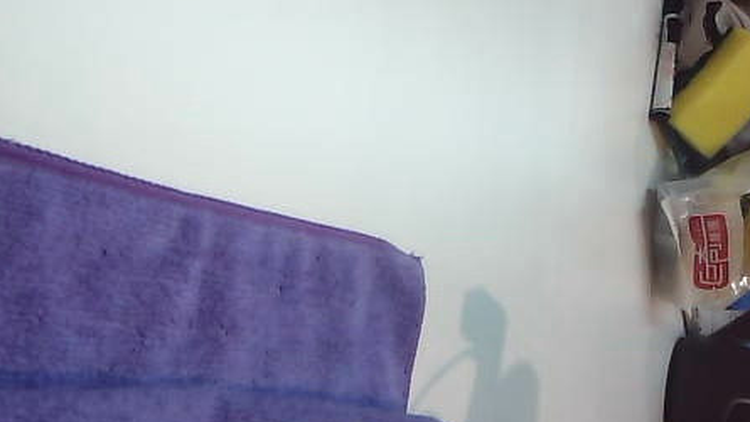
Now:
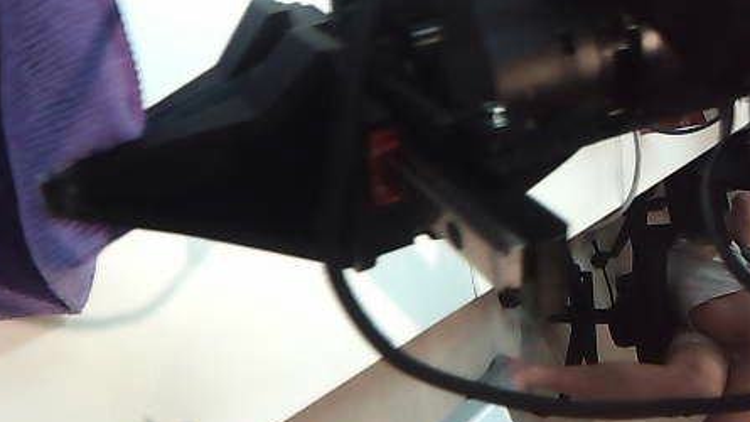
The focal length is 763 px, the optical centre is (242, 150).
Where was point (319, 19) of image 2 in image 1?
moved
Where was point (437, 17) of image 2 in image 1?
out of view
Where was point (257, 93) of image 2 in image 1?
out of view
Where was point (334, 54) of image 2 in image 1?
moved
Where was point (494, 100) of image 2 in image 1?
moved
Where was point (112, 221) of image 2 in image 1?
moved
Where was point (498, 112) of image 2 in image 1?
out of view
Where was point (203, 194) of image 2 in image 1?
out of view
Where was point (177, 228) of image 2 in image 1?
moved
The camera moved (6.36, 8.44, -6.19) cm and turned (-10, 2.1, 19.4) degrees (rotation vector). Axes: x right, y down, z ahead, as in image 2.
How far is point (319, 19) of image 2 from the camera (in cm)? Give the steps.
Same point in image 1: it moved, so can't triangulate
Depth: about 20.4 cm
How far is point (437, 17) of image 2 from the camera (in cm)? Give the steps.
Same point in image 1: out of view, so can't triangulate
Depth: about 18.1 cm
